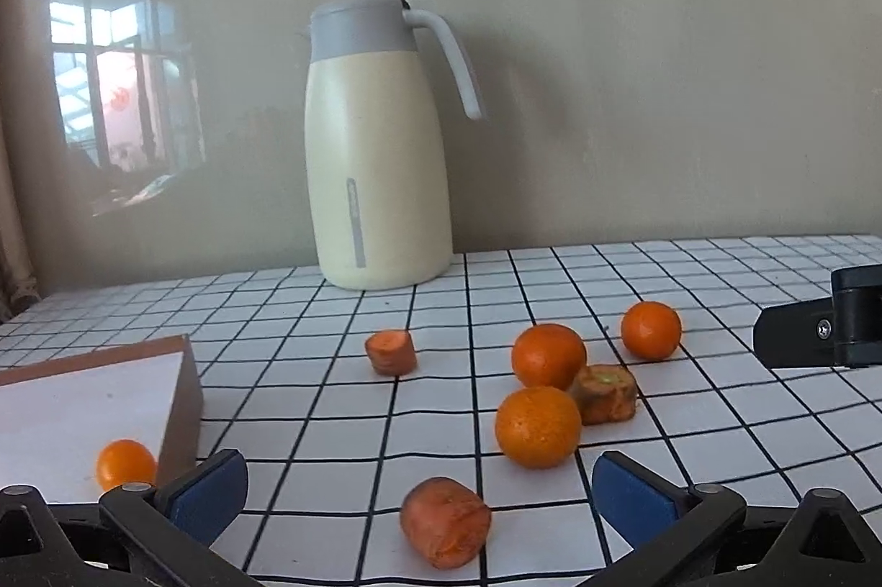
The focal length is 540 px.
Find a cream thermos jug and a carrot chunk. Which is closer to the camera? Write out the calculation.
Cream thermos jug: pixel (382, 146), depth ~ 44.5 cm
Carrot chunk: pixel (445, 520), depth ~ 18.0 cm
Depths: 18.0 < 44.5
Closer: carrot chunk
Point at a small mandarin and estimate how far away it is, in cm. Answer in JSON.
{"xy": [124, 464], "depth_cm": 21.7}
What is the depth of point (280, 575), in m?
0.189
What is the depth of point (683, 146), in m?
0.549
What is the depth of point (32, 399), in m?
0.283
